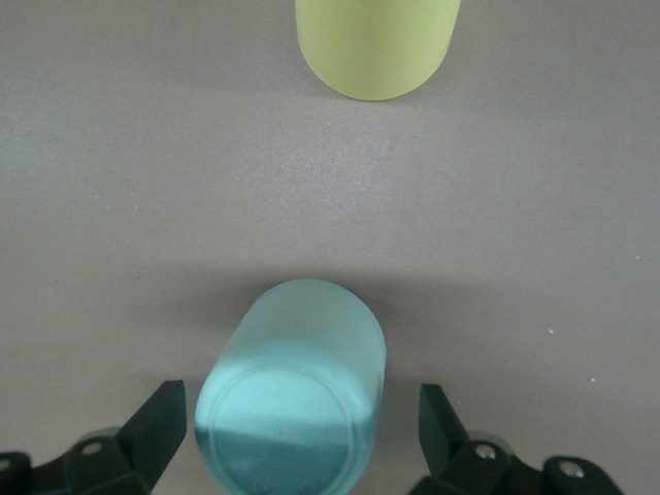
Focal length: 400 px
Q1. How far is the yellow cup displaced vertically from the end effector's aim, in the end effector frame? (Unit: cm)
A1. 13.8 centimeters up

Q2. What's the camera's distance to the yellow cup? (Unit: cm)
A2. approximately 15.6 centimeters

